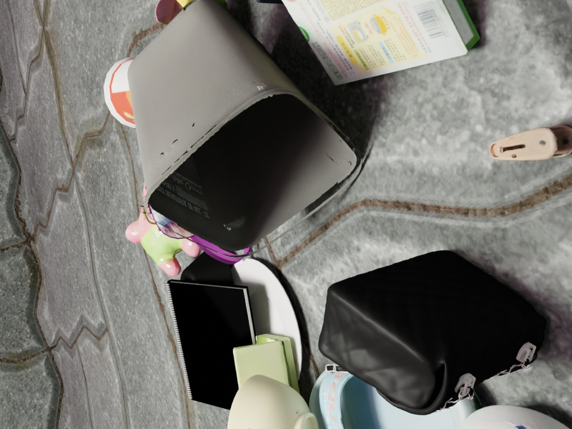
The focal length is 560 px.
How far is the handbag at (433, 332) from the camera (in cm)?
46.6
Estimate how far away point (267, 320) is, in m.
0.830
